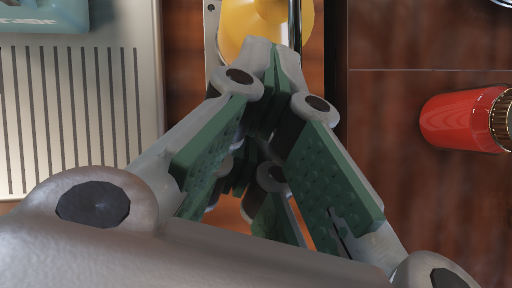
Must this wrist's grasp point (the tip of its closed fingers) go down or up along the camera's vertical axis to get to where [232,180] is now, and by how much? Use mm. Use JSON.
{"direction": "down", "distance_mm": 29}

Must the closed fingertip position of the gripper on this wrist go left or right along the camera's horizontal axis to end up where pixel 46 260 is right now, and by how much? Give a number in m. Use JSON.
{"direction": "left", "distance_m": 0.019}

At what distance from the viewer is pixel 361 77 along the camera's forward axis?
0.366 metres

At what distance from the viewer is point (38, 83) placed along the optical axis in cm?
28.2

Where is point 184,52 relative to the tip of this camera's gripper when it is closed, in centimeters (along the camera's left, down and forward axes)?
(7.8, -8.7, 20.2)

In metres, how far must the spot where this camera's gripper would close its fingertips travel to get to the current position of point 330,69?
0.315

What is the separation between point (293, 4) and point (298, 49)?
0.025 metres

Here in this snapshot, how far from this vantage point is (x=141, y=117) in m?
0.299

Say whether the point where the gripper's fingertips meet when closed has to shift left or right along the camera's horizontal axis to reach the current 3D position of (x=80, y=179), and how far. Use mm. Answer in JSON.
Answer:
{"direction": "left", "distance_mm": 22}

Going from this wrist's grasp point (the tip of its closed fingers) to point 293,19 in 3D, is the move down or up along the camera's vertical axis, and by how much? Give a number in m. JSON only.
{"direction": "up", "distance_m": 0.055}

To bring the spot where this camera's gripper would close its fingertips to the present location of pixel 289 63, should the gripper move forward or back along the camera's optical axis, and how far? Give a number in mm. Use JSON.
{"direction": "back", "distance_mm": 19}

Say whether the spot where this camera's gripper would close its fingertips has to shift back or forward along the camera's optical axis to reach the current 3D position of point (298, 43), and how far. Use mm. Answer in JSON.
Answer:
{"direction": "forward", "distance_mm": 40}

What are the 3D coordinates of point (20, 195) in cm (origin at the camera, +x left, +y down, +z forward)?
(22.7, 5.0, 28.6)

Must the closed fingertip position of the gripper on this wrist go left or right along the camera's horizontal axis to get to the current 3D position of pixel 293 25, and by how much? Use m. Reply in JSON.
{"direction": "right", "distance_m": 0.022}

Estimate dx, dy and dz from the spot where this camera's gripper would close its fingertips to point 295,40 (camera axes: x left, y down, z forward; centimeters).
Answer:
(-2.4, -4.3, 4.0)

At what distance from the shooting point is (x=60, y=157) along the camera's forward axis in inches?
11.40

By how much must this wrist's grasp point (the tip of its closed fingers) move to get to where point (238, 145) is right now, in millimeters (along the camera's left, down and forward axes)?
(4, 16, -36)

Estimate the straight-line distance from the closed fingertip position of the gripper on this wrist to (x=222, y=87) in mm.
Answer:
50
